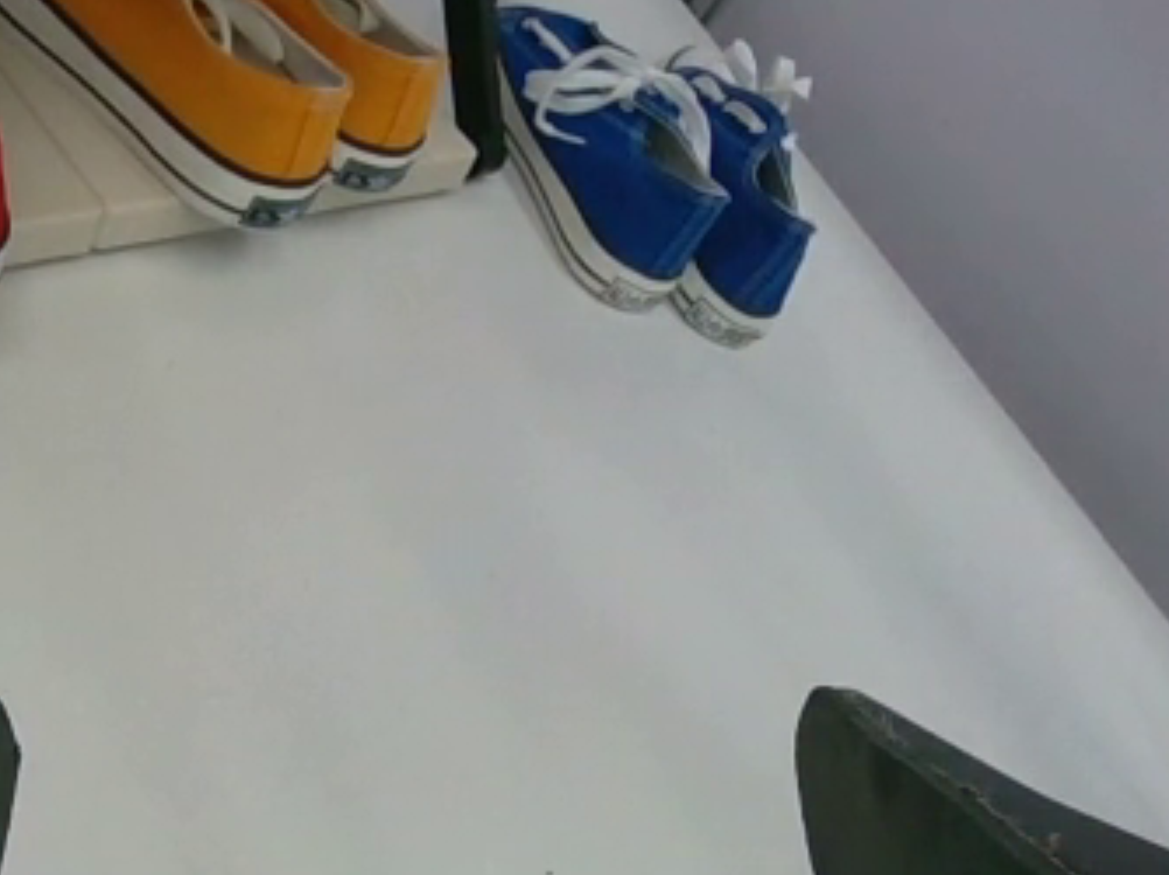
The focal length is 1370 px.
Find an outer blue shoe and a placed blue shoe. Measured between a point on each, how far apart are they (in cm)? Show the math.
Outer blue shoe: pixel (603, 131), depth ≈ 71.9 cm
Placed blue shoe: pixel (743, 271), depth ≈ 72.2 cm
Difference across the image ≈ 10.4 cm
Depth difference = 72.2 − 71.9 = 0.3 cm
Total distance = √(difference across the image² + depth difference²) = √(10.4² + 0.3²) = 10.4 cm
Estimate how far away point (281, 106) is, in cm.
53.1
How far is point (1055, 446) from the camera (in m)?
0.90
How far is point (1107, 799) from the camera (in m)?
0.67
